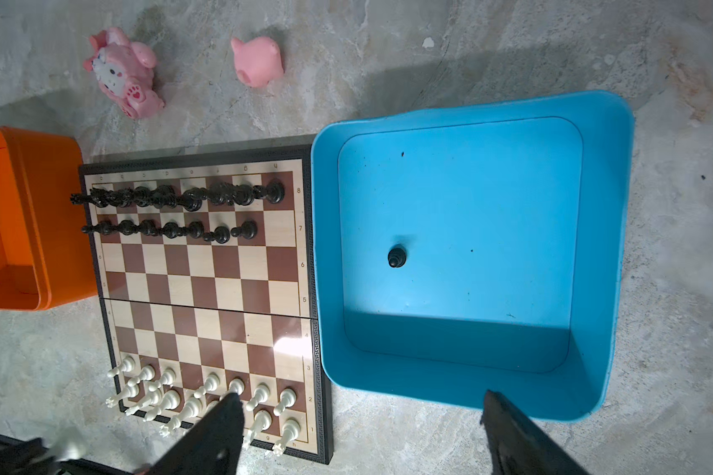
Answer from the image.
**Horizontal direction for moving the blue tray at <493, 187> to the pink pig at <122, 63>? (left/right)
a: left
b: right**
a

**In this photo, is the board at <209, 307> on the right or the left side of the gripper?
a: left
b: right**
a

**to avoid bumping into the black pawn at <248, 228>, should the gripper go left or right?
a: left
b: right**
b

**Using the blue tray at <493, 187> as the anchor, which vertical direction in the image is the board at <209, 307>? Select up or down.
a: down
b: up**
a

